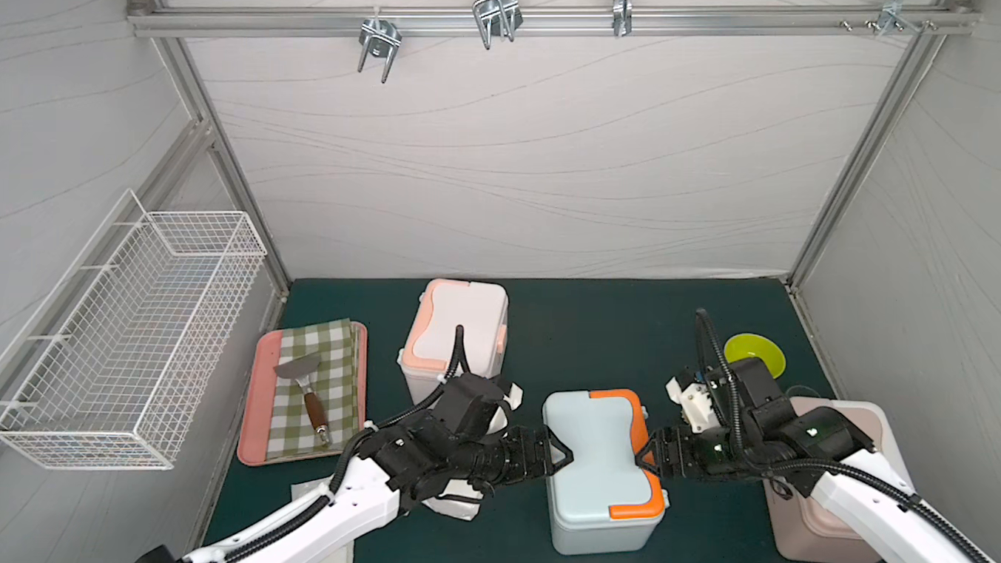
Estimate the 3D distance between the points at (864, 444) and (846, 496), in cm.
6.1
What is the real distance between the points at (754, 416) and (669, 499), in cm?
24.9
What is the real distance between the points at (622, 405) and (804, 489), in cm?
34.5
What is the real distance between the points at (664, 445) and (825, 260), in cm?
76.0
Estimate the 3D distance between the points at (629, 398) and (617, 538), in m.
0.21
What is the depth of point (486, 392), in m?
0.61
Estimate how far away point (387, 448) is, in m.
0.56
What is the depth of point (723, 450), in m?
0.64
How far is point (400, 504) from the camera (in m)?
0.54
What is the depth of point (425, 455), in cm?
56.6
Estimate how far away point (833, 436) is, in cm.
53.0
